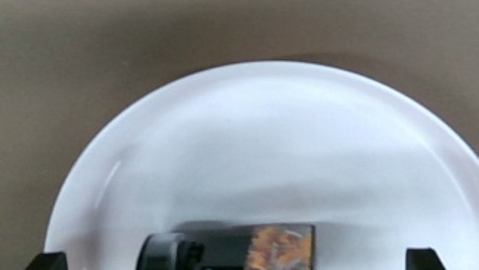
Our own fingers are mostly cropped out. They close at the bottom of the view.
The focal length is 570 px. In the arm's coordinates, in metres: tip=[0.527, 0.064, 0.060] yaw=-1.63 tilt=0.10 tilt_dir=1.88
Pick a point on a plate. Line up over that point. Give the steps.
Plate: pixel (252, 142)
Going straight down, the gripper lands at: (260, 180)
Gap right in the image ~ -0.002 m
Gap up in the image ~ 0.016 m
Image right, in the arm's axes = (cos(yaw), sin(yaw)) = (cos(-1.63), sin(-1.63)) = (-0.059, -0.998)
Image up, in the arm's axes = (-sin(yaw), cos(yaw)) = (0.998, -0.059)
Move = gap right * image right + gap up * image up = -0.002 * (-0.059, -0.998) + 0.016 * (0.998, -0.059) = (0.016, 0.001) m
Goal = tip + move = (0.527, 0.064) + (0.016, 0.001) = (0.543, 0.065) m
Length of the move = sqrt(0.016**2 + 0.001**2) = 0.016 m
Lined up before moving (within 0.02 m)? 0.016 < 0.02, so yes
